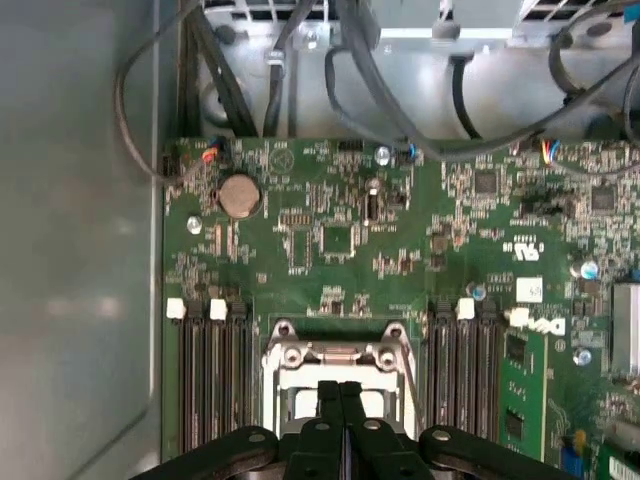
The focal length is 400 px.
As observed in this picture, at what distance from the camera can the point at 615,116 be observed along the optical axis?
7.62 inches

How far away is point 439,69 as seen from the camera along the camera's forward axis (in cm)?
20.9

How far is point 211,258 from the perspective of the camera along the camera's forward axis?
0.201m

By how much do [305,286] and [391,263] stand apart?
1.75 inches

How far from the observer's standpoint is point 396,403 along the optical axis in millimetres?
194

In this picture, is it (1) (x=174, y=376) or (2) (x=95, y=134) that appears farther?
(1) (x=174, y=376)

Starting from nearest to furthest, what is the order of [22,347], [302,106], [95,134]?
[22,347] < [95,134] < [302,106]

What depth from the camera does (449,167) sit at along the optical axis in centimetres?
19.8

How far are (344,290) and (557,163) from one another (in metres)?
0.124

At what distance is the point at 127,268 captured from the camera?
17.3cm

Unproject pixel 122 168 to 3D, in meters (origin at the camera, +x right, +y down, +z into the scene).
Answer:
(-0.083, -0.032, 0.168)

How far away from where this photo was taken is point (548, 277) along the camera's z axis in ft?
0.644

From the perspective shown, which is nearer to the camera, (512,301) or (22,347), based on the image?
(22,347)

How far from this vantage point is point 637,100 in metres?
0.202

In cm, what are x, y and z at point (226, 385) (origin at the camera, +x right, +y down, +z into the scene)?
(-4.6, 7.1, 19.9)

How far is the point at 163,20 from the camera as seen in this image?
0.646ft

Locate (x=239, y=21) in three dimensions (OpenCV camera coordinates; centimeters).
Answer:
(-4.1, -11.6, 20.5)

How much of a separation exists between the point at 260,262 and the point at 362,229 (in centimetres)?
5.4

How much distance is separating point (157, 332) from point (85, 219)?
76mm

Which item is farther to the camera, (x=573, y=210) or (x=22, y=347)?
(x=573, y=210)

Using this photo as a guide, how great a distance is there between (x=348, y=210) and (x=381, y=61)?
3.31 inches

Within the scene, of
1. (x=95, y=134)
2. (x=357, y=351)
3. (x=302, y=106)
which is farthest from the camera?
(x=302, y=106)

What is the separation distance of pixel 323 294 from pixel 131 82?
131 mm
